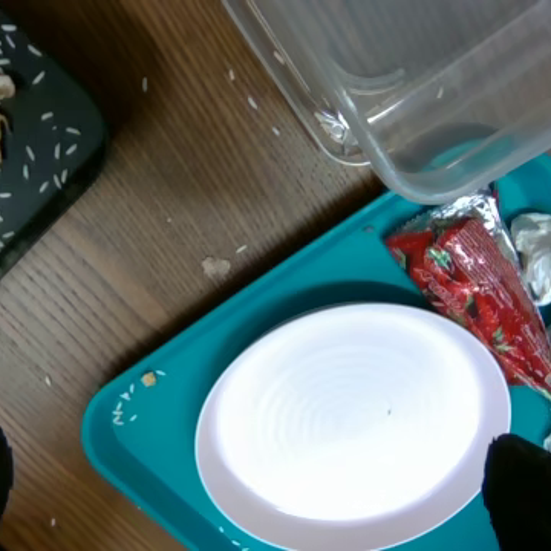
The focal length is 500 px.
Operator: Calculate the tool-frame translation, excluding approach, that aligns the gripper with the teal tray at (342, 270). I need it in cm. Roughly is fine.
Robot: right: 5 centimetres, down: 4 centimetres
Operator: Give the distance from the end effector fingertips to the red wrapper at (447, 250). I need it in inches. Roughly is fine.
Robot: about 7 inches
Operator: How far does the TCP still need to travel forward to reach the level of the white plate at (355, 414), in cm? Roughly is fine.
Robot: about 16 centimetres
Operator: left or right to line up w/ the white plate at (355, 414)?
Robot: right
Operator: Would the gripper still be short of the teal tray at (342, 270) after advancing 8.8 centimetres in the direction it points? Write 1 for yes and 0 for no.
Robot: 1
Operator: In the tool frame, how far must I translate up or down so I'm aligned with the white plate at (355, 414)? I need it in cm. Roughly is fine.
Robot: down: 14 centimetres
